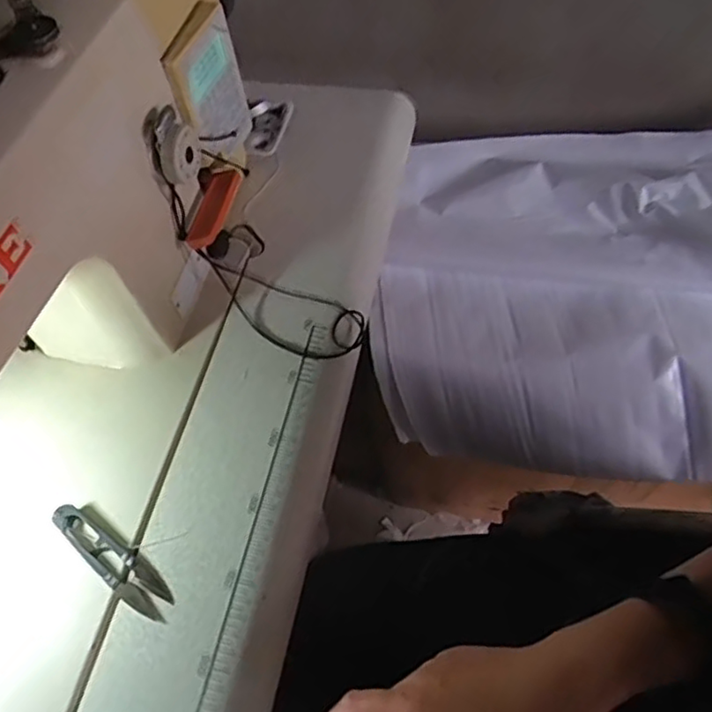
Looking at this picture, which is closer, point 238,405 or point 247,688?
point 247,688

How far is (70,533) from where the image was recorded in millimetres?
431

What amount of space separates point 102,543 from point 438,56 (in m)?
0.98

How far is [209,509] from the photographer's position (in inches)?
17.09

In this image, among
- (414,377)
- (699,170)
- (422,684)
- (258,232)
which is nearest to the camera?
(422,684)

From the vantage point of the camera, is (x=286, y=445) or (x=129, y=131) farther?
(x=286, y=445)

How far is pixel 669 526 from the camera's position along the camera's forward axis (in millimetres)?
623

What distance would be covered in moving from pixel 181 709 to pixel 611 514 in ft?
1.51

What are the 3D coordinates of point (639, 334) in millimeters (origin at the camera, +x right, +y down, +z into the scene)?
(323, -25, 722)

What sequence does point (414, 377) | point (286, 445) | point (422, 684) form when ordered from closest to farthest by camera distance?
point (422, 684)
point (286, 445)
point (414, 377)

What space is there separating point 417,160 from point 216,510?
0.60 m

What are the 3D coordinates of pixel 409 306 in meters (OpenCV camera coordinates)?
(0.064, -0.059, 0.757)

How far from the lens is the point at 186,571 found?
1.364 feet

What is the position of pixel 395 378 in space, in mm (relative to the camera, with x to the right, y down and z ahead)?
(47, 27, 759)

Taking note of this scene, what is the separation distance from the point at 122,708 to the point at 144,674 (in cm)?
2.0

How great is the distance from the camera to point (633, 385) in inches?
27.75

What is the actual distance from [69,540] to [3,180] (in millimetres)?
241

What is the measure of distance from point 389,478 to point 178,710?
2.777 ft

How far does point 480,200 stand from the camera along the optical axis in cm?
84.5

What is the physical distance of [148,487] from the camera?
0.45m

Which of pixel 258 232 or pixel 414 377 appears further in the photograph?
pixel 414 377

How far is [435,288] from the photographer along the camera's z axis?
0.77 metres

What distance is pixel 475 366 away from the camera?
71.9cm
